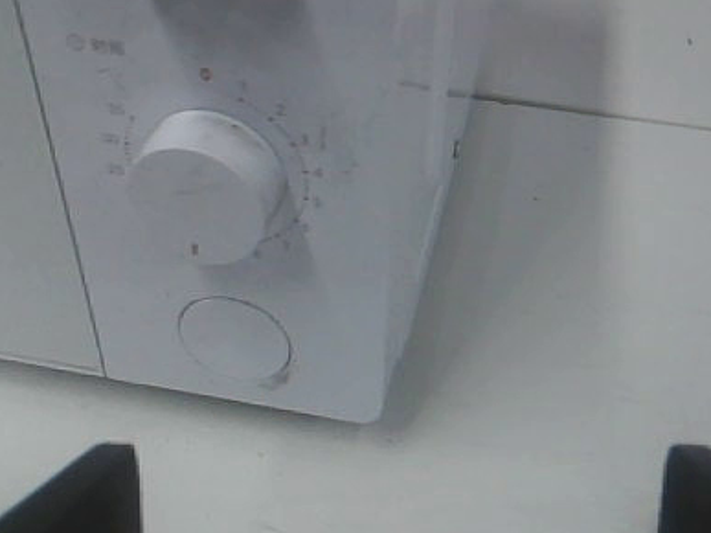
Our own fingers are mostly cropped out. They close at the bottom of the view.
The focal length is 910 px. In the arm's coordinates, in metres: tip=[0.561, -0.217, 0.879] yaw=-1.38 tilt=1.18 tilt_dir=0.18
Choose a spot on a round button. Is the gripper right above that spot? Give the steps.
Round button: pixel (236, 344)
Going straight down, the gripper lands: below the picture
Offset right in the picture ≈ -0.047 m
Offset up in the picture ≈ 0.124 m
Picture right, in the arm's axes = (cos(yaw), sin(yaw)) = (cos(-1.38), sin(-1.38)) = (0.190, -0.982)
Picture up, in the arm's axes = (-sin(yaw), cos(yaw)) = (0.982, 0.190)
Move = offset right × picture right + offset up × picture up = -0.047 × (0.190, -0.982) + 0.124 × (0.982, 0.190) = (0.113, 0.070) m
New position = tip + move = (0.561, -0.217) + (0.113, 0.070) = (0.674, -0.147) m
Distance to move = √(0.113² + 0.070²) = 0.133 m
Lined up (within 0.02 m)? 0.133 ≥ 0.02, so no
